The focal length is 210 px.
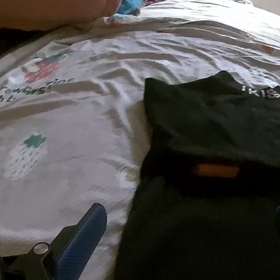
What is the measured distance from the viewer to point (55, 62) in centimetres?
42.4

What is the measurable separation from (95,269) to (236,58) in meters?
0.512

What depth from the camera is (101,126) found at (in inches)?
11.15

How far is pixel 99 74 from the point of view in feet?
1.200

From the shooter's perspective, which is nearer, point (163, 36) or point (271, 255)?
point (271, 255)

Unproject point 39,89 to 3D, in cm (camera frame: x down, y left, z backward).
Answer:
(-9.1, 18.8, -34.4)

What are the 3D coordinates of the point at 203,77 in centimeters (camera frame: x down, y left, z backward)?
(-11.2, -10.9, -34.6)

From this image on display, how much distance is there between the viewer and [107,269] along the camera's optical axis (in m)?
0.154

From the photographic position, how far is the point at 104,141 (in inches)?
10.44

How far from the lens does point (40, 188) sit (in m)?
0.214

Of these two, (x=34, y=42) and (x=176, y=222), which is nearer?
(x=176, y=222)

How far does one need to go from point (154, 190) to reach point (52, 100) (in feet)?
0.751

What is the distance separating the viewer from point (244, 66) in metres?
0.429

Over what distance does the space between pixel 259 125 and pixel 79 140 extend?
250 millimetres

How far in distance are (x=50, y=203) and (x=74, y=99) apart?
177 mm

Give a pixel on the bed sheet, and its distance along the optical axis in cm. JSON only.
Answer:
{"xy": [54, 122], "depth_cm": 28.9}

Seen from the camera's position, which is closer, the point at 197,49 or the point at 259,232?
the point at 259,232

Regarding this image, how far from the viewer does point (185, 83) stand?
0.343m
